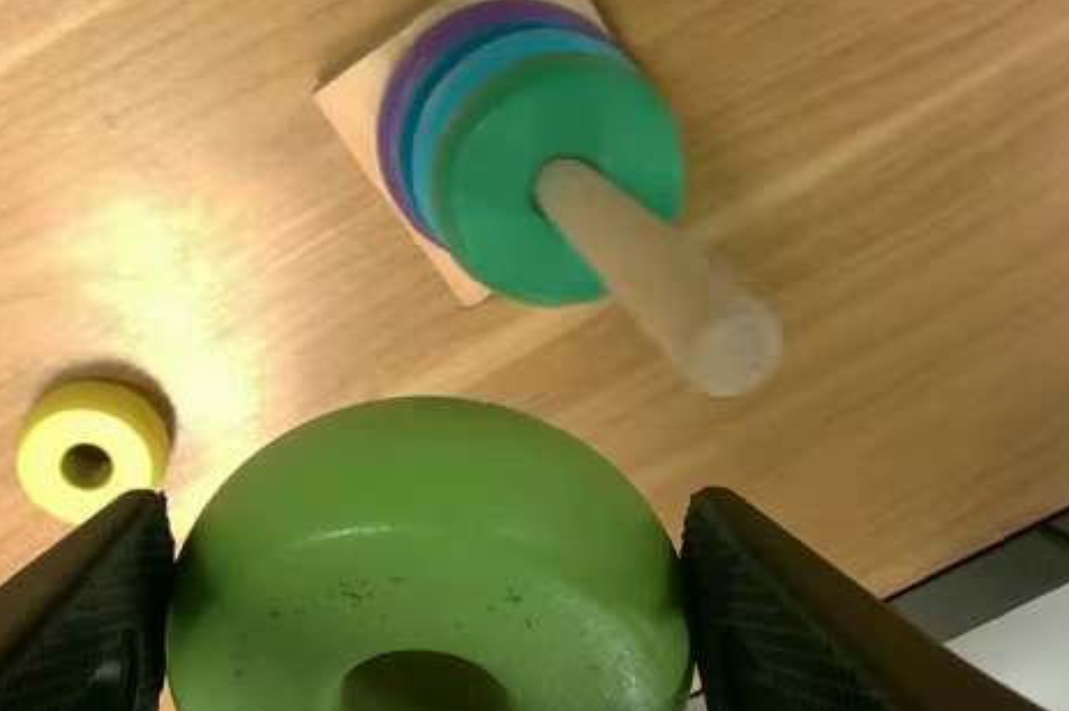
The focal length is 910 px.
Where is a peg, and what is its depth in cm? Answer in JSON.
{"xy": [666, 282], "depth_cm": 13.6}
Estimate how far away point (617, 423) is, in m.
0.331
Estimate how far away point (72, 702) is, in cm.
7.0
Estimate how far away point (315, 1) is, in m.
0.277
